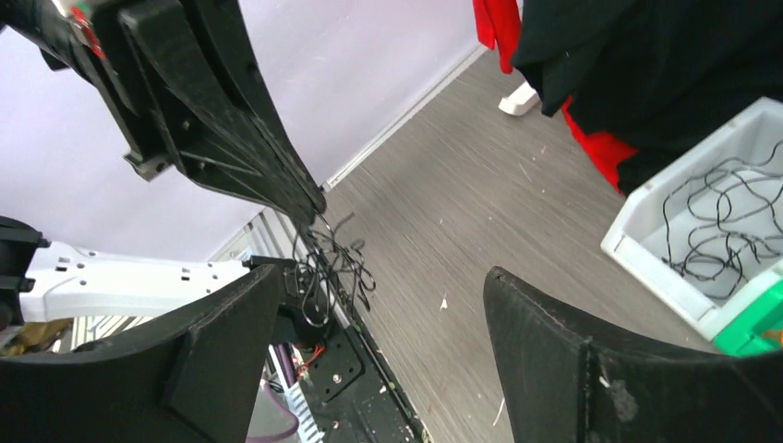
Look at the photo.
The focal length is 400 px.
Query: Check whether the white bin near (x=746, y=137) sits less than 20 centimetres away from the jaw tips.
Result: No.
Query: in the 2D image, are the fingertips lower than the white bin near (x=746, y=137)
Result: Yes.
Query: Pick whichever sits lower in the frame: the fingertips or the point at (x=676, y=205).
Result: The fingertips.
